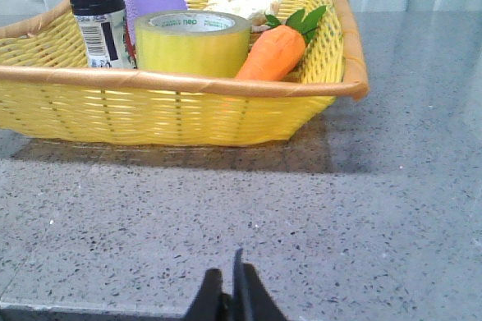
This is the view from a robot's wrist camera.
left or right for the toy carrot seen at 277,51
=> Right.
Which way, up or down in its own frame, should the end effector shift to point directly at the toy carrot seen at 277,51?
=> To aim directly at the toy carrot seen at 277,51, the end effector must shift, in its own frame, up.
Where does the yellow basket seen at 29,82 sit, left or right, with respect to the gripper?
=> Left, that's it.
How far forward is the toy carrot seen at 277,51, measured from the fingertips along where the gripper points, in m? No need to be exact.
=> 0.26 m along the approach axis.
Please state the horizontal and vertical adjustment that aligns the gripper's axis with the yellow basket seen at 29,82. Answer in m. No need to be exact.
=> Move 0.12 m to the left and 0.04 m up.
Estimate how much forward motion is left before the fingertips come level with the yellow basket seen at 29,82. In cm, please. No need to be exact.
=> Roughly 15 cm ahead of the tips.
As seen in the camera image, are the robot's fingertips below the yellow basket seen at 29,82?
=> Yes.
